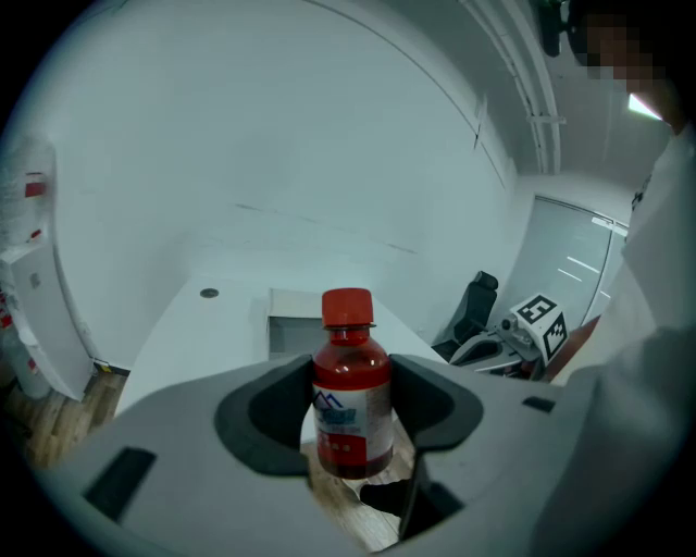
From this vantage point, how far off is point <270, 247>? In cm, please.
57.3
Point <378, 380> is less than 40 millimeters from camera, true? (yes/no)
no
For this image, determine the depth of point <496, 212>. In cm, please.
132.0
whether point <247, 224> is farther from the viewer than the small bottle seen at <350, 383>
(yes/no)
yes
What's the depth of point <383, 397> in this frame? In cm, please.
7.7
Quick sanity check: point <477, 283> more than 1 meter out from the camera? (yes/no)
yes
